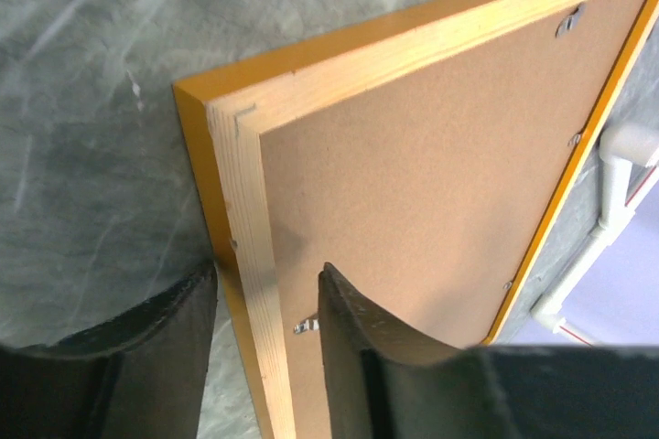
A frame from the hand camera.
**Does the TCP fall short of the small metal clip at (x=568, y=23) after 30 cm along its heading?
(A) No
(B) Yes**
A

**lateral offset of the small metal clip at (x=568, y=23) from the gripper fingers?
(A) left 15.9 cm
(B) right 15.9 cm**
B

